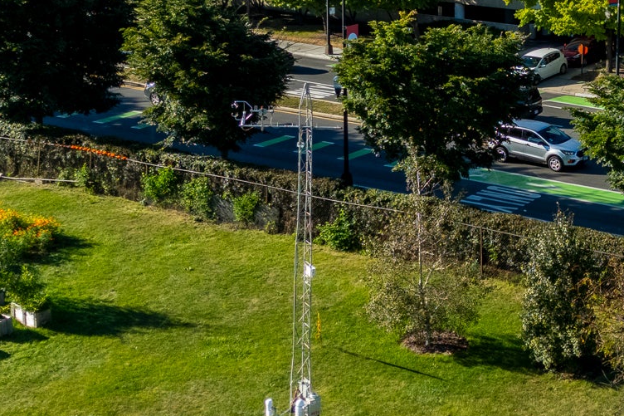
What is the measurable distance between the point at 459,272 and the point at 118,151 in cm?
1307

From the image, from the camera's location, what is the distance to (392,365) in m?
26.4

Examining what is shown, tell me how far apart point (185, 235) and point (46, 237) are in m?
3.60

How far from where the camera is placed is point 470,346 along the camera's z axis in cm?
2720

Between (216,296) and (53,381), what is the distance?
517 cm

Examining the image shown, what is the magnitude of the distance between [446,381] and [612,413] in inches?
127

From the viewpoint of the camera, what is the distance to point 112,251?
33064 mm

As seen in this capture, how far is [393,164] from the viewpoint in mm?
34572

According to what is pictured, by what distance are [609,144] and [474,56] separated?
4.14 meters

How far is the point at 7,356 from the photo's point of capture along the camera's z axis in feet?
89.3

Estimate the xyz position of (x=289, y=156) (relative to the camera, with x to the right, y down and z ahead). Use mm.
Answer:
(-731, -1646, 41016)

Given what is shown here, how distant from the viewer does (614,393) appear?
81.9 feet

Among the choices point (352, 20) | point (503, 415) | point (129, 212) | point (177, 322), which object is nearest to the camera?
point (503, 415)

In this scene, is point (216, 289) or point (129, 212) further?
point (129, 212)

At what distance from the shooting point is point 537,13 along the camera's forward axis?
5249 cm

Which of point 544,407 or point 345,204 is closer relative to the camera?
point 544,407

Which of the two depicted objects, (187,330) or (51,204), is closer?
(187,330)

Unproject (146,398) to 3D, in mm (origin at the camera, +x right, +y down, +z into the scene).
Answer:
(-3216, 3682, 25232)

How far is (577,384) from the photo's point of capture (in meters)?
25.4

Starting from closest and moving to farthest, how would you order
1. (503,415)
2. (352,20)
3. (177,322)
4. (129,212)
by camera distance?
(503,415), (177,322), (129,212), (352,20)

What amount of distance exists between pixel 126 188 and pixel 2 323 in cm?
943

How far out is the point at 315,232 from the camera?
108 feet

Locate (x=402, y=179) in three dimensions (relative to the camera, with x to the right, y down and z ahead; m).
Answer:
(2.71, -0.85, 38.57)
